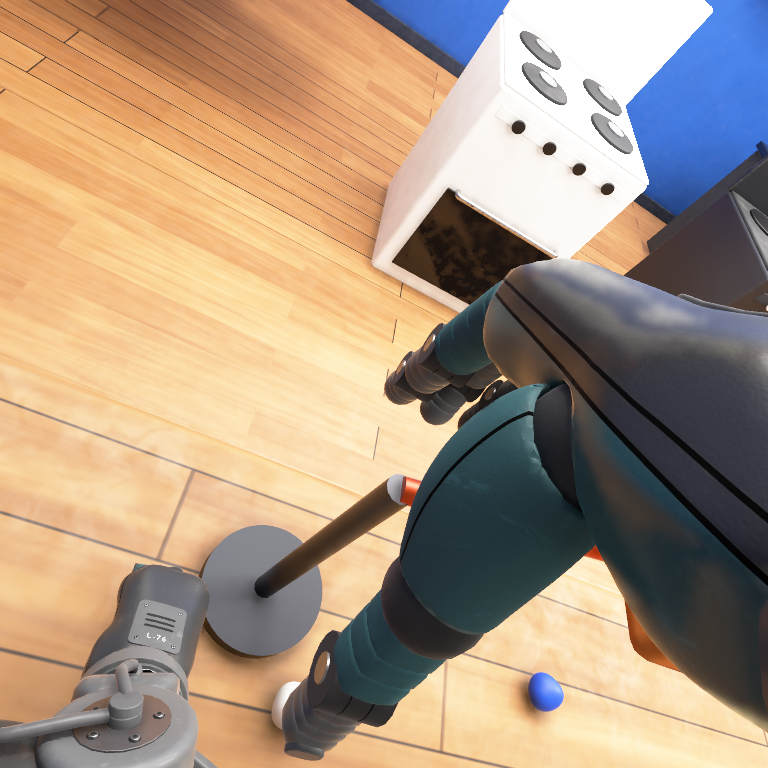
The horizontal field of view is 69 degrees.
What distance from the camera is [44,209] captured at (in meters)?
1.658

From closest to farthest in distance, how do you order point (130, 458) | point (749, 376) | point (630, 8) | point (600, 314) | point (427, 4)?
point (749, 376), point (600, 314), point (130, 458), point (630, 8), point (427, 4)

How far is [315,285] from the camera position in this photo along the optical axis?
2072 mm

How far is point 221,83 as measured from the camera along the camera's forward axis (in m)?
2.420

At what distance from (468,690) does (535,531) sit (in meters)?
0.627

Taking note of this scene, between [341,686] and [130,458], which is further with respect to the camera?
[130,458]

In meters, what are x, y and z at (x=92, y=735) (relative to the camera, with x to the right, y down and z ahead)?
(-0.132, 0.159, 0.253)

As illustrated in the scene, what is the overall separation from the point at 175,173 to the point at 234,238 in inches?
12.69

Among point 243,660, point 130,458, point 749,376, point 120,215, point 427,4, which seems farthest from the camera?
point 427,4

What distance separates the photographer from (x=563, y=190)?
192.1 centimetres

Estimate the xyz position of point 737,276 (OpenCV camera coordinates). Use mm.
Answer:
(1387, -422, 2190)

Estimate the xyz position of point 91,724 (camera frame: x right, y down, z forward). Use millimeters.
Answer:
(-135, 157, 257)

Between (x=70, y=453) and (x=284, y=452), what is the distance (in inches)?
43.85

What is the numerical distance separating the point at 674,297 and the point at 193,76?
2725mm

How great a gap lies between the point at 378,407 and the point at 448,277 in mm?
676

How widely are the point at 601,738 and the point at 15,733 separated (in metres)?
0.669

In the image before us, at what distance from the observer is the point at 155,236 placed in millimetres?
1815

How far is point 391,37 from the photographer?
141.38 inches

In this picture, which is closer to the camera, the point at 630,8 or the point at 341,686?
the point at 341,686

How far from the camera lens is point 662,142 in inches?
156.72

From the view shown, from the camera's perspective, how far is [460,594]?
97 mm

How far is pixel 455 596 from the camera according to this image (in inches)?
3.86

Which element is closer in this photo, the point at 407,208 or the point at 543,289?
the point at 543,289
